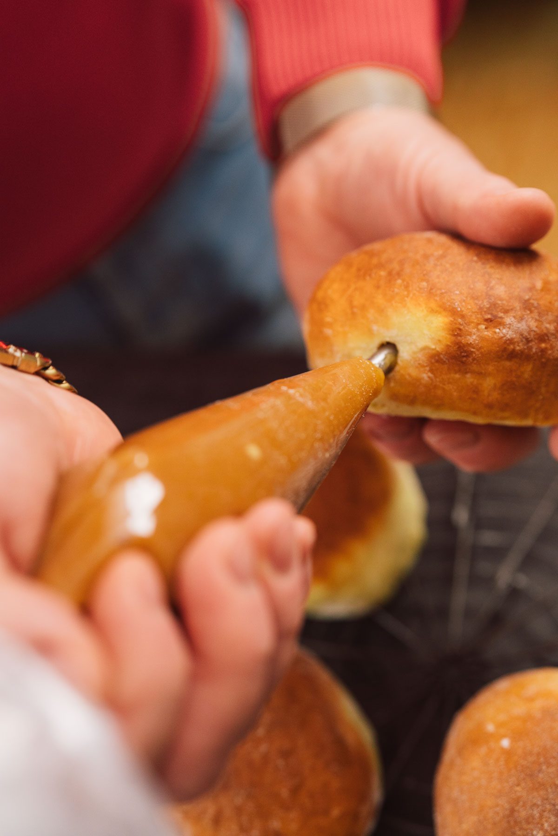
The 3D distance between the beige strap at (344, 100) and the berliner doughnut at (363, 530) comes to 18.0 centimetres.
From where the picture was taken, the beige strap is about 34.7 centimetres away.
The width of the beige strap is 1.7 centimetres.
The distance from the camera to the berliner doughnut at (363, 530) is 35.4 centimetres.
